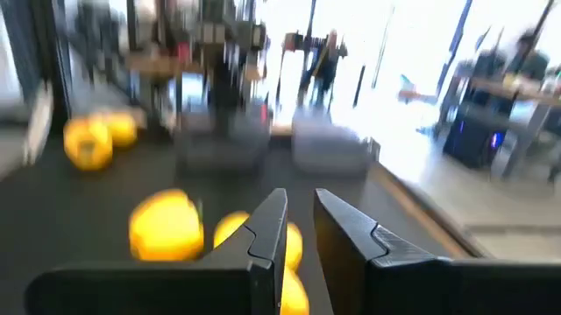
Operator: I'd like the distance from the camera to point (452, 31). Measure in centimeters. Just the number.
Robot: 454.9
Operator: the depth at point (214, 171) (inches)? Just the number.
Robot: 23.1
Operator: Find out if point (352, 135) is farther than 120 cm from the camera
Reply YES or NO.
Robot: NO.
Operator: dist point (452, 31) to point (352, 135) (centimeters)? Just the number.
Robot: 498.1
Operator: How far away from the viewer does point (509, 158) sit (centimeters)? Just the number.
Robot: 274.3
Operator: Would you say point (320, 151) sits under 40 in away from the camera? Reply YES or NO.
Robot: YES.
